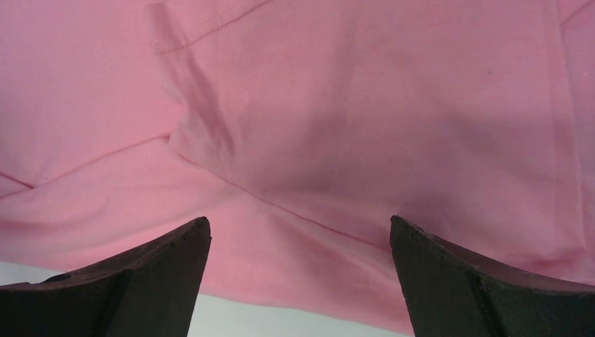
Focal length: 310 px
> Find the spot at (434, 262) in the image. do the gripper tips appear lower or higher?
In the image, the gripper tips appear higher than the spot at (434, 262).
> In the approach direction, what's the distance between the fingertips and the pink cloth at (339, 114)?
4.1cm.
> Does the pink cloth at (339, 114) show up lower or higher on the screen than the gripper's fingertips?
The pink cloth at (339, 114) is higher in the image.
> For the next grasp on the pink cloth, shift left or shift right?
Pretty sure it's right.
